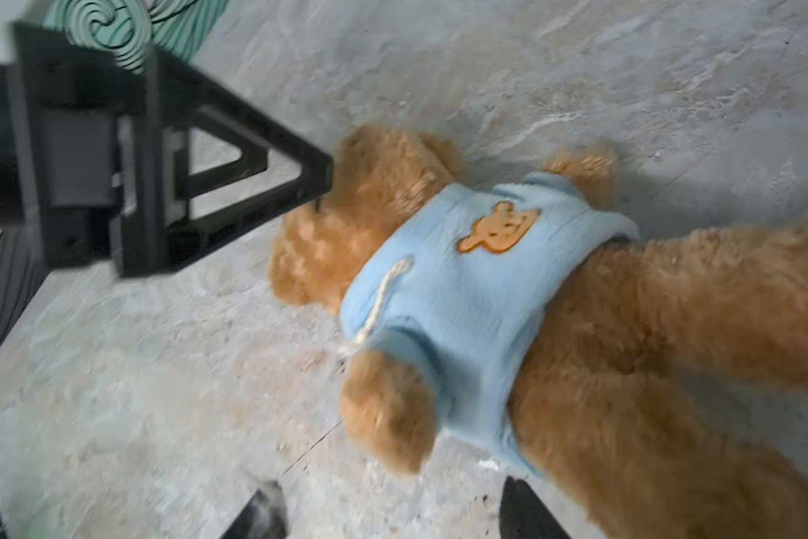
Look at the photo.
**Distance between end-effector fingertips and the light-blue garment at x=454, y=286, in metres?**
Around 0.097 m.

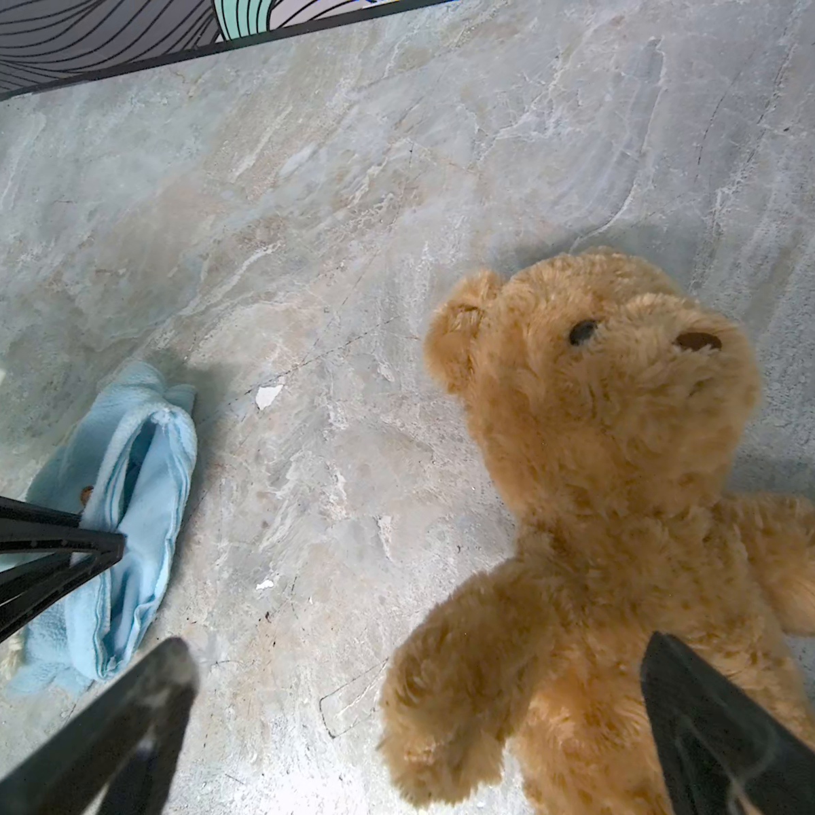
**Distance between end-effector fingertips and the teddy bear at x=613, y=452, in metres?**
Around 0.098 m.

